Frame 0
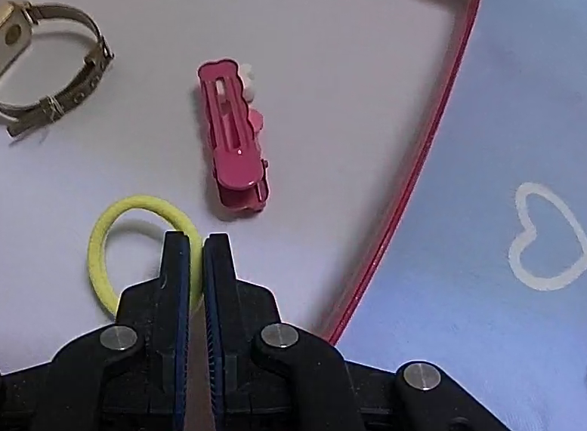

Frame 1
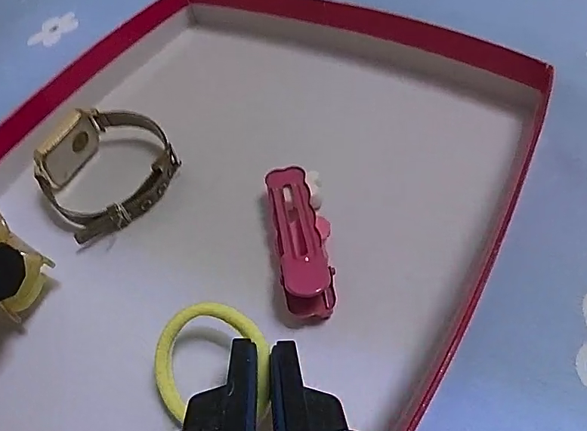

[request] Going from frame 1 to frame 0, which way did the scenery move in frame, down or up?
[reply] up
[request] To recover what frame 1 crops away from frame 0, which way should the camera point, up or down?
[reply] down
